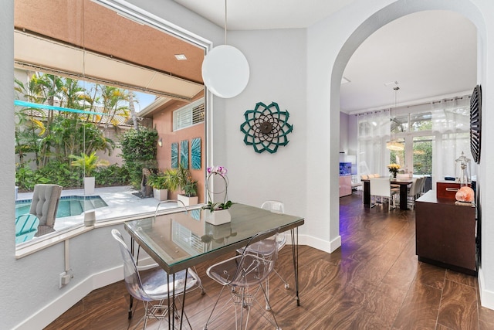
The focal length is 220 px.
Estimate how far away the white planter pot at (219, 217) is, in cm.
178.4
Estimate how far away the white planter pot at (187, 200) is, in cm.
293.2
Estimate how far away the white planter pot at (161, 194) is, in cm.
275.0
